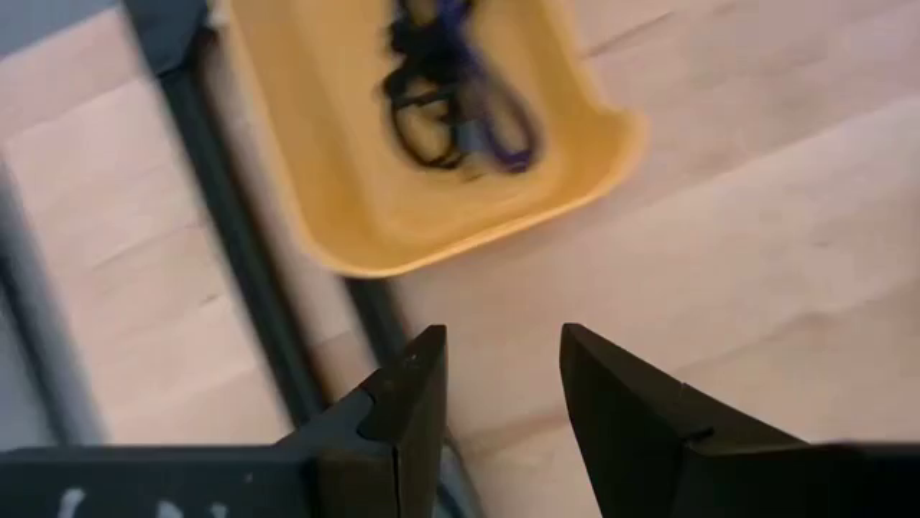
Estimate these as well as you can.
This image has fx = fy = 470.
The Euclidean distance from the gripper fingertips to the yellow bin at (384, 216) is 16.9 cm.
